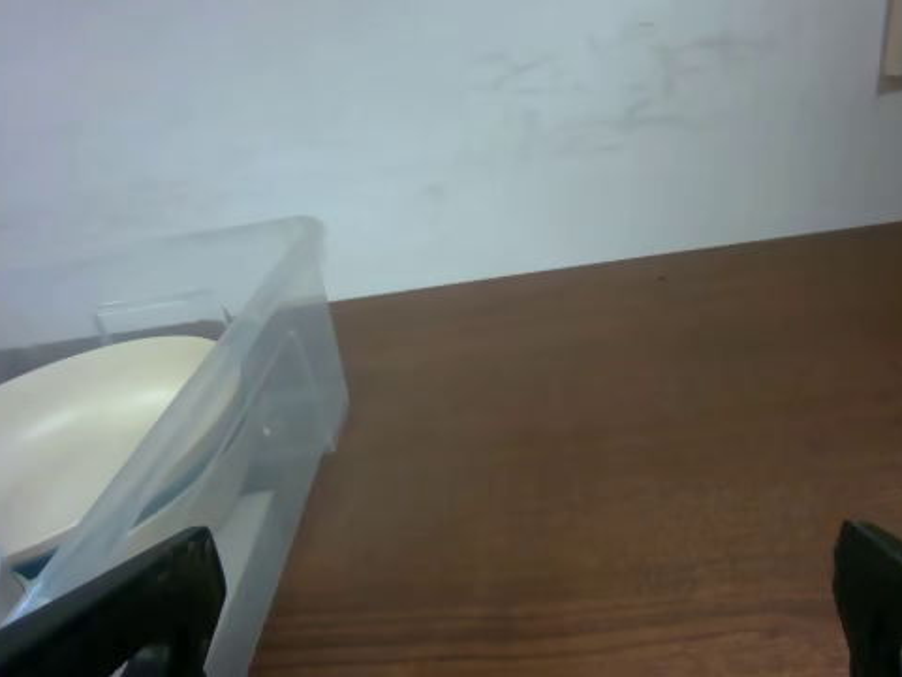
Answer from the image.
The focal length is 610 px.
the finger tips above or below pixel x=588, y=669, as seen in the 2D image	above
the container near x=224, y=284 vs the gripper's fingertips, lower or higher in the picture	higher
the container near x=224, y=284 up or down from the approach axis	down
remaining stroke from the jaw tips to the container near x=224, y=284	0.332 m
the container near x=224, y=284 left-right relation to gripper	left
